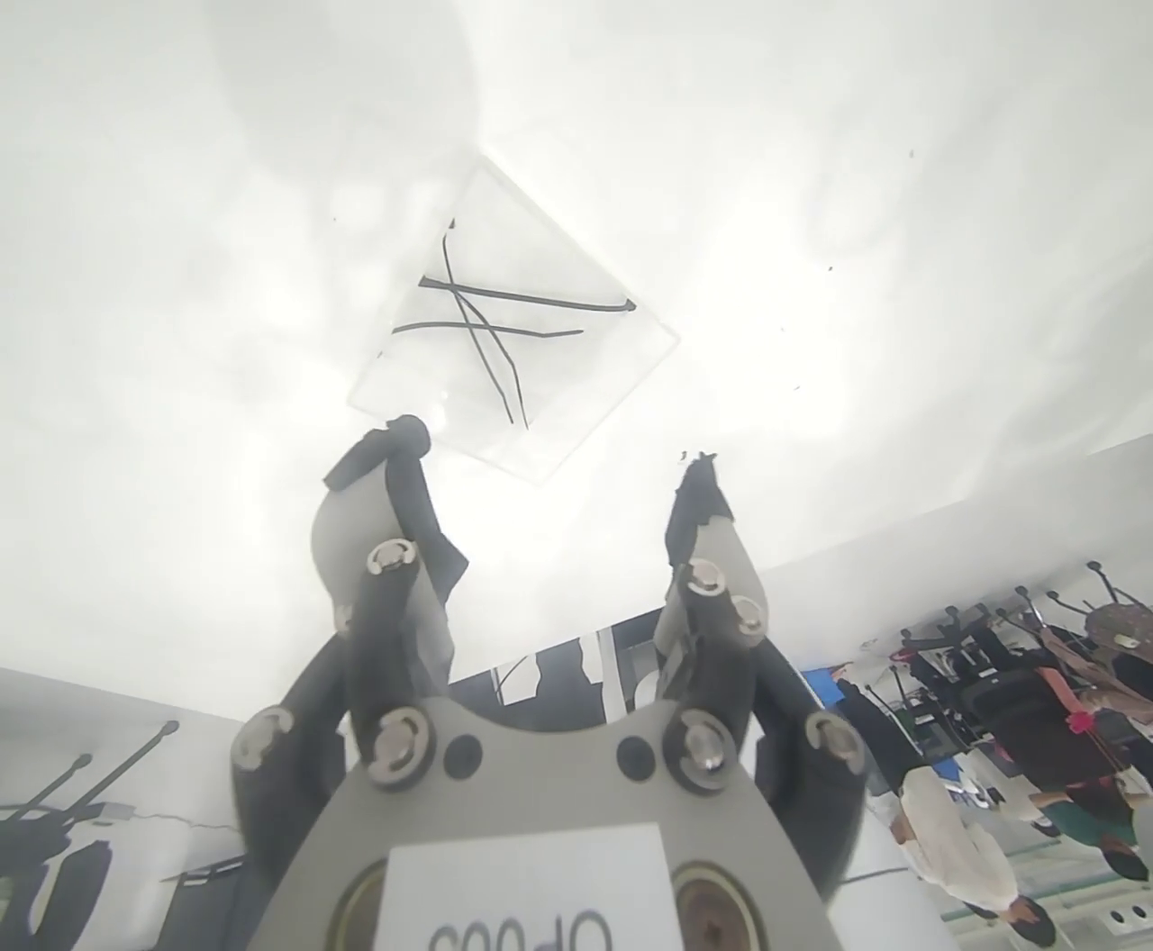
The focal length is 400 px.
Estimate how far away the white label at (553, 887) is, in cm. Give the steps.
True size ≈ 3.4 cm
Opposite edges: (385, 887), (670, 887)
Apparent size = 670 − 385 = 285 px
Distance from the camera = focal length × true size / apparent size = 400 × 3.4 / 285 = 4.8 cm
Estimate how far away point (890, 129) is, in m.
0.16
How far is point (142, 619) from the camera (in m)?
0.27
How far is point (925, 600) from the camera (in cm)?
268.6
